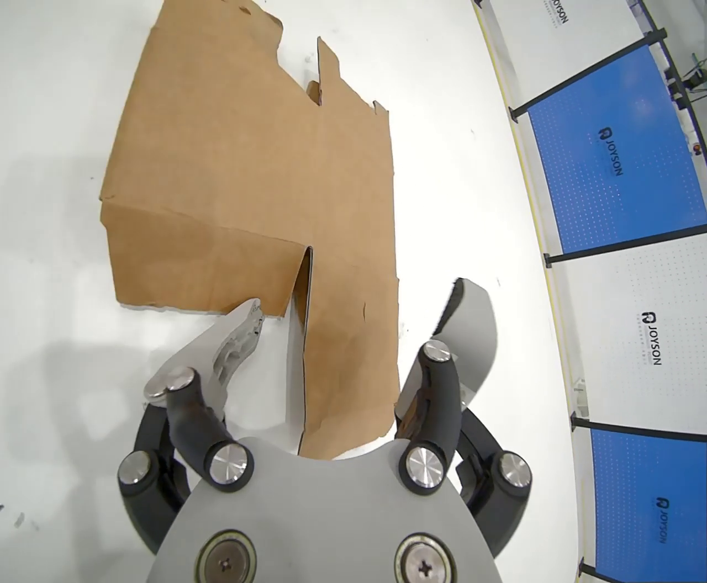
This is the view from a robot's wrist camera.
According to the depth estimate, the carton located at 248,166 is 5 inches from the camera.
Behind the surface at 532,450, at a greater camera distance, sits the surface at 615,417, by 68 inches.
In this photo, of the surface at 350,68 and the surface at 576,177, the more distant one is the surface at 576,177.
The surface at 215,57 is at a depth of 5 inches.
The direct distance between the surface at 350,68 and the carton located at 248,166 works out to 6 inches.
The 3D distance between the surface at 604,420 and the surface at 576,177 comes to 83 inches.
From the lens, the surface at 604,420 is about 82 inches away.
